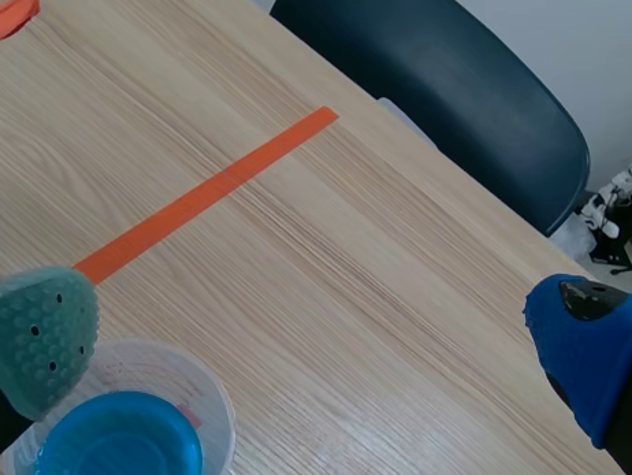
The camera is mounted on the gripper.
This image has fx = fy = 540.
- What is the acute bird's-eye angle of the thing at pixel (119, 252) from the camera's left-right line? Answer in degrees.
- About 53°.
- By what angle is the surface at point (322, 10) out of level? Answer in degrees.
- About 58°.
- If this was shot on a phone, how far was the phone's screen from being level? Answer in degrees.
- About 41°.
